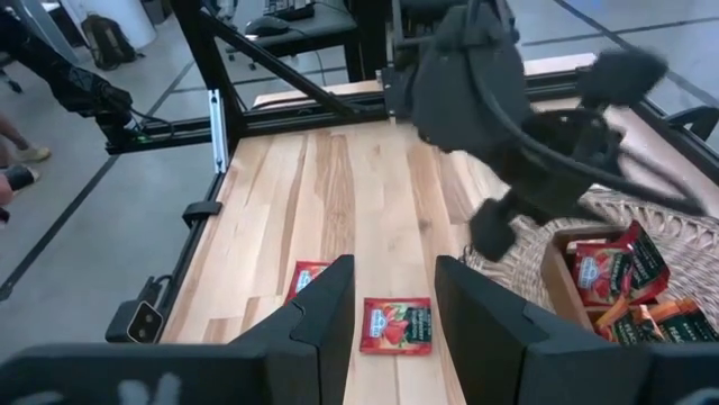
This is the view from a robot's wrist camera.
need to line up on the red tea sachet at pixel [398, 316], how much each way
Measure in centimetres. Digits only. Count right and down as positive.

+3.1, +20.1

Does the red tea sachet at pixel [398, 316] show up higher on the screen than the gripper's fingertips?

no

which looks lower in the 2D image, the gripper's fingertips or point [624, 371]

point [624, 371]

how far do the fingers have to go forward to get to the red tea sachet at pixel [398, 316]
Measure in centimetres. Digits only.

23.7

